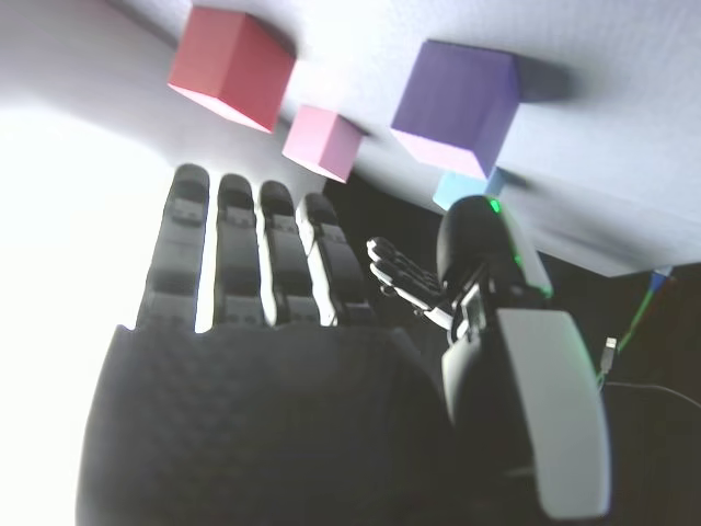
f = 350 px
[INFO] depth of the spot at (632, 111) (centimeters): 16.1
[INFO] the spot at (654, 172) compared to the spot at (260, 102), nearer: spot at (654, 172)
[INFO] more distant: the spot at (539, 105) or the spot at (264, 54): spot at (264, 54)
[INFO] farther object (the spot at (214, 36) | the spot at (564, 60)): spot at (214, 36)
